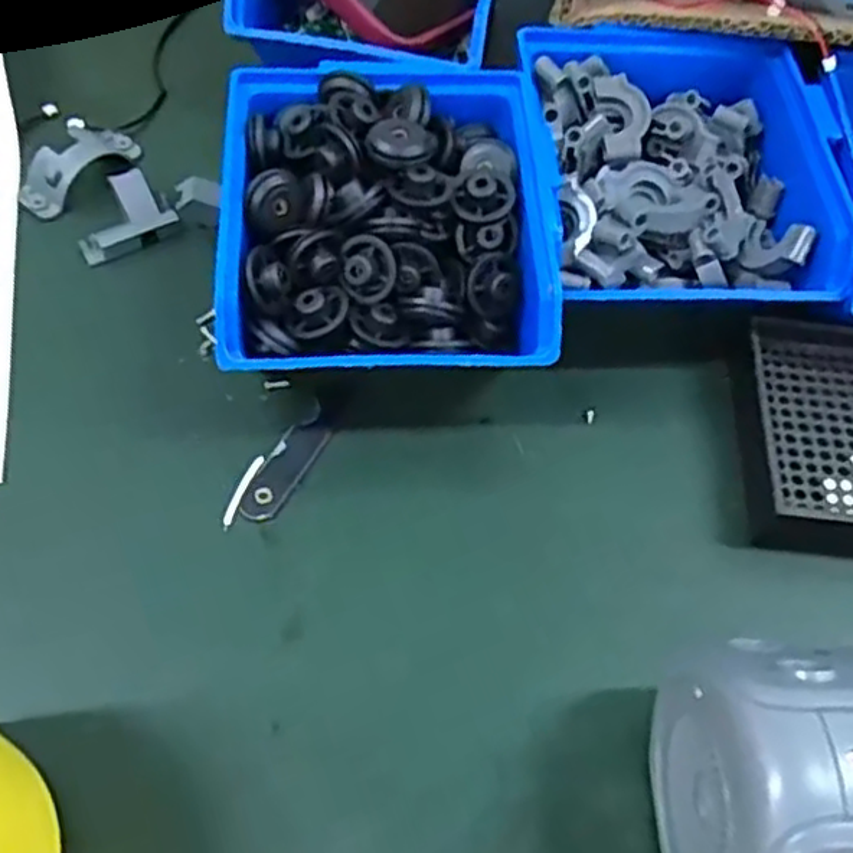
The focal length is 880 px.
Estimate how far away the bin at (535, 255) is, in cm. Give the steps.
Edges: (217, 229), (556, 229)
Real size ≈ 13.0 cm
Size in pixels = 556 - 217 = 339 px
Depth = focal length * real size / size in pixels = 880 * 13.0 / 339 = 33.7 cm
